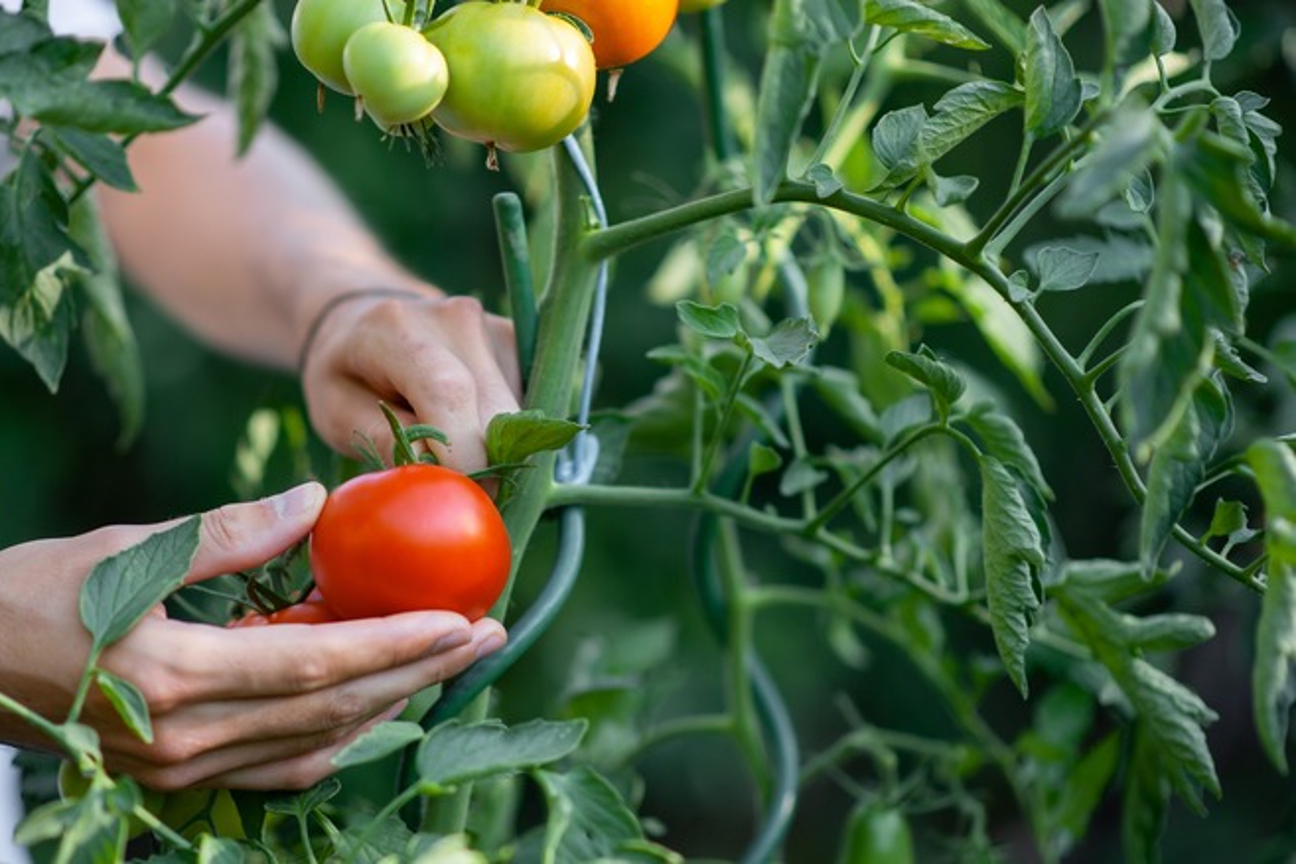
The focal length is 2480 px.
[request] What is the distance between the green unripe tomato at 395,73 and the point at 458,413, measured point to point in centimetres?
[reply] 19.2
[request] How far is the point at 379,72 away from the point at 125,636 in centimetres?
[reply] 22.1
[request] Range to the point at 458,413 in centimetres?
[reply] 99.2
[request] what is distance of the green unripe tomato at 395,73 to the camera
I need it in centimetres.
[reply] 83.7
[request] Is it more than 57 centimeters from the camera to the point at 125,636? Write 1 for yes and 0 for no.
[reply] 1
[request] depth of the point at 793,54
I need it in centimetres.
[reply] 80.1
